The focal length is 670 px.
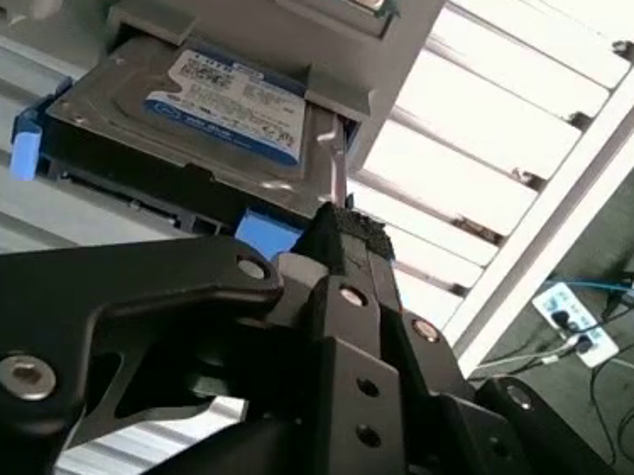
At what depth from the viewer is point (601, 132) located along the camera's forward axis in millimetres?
365

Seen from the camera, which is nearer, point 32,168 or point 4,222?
point 32,168

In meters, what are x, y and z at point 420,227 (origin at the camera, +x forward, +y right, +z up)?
(0.398, 0.060, 0.005)

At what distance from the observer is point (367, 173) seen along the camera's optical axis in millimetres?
382

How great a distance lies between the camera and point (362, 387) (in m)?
0.094

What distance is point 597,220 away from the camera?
1.312 meters

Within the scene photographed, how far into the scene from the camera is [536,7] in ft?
1.113

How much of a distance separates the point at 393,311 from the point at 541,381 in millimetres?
1483

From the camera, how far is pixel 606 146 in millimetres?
371

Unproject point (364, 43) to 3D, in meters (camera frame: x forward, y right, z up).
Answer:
(0.338, 0.023, 0.095)

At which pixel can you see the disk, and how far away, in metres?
(213, 112), 0.260 metres

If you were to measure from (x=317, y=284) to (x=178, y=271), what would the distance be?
3.2cm

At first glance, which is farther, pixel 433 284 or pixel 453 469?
pixel 433 284

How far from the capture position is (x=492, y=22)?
1.124 feet

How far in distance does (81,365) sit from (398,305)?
0.072 meters

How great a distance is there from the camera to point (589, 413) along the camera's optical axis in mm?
1530
